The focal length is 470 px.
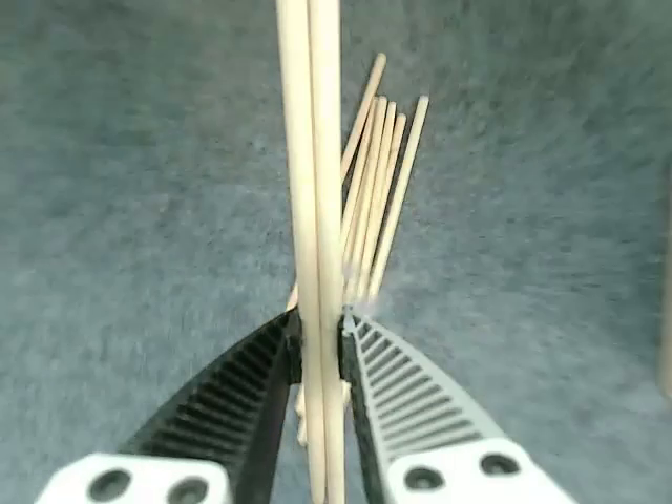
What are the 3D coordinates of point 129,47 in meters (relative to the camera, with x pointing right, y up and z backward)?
(-0.130, 0.129, -0.301)

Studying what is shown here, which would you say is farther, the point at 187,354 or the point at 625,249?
the point at 187,354

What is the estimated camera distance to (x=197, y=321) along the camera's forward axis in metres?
0.299

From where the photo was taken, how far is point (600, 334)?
0.255m

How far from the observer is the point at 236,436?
8.6 centimetres

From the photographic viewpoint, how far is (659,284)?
24.9 centimetres

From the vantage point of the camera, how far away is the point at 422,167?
0.888 ft

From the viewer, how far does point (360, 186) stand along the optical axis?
0.277 metres

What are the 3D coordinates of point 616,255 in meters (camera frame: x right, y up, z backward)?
(0.149, -0.002, -0.253)

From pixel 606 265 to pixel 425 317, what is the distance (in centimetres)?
9.9

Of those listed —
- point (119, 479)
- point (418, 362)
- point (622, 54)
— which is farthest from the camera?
point (622, 54)

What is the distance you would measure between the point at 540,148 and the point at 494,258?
6.4 cm

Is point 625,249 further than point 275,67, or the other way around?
point 275,67

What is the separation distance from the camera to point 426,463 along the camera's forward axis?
74 millimetres

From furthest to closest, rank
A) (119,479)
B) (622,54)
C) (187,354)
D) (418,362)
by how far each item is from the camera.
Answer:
(187,354)
(622,54)
(418,362)
(119,479)

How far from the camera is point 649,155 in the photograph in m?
0.248

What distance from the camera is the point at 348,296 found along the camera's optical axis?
280 mm

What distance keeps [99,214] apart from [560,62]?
29.0 cm

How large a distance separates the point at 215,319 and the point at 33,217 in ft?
0.478

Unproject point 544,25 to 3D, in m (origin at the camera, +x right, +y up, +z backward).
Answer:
(0.112, 0.122, -0.256)

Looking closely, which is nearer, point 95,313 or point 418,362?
point 418,362

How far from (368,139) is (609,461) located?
8.68 inches

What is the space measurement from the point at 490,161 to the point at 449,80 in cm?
5.1
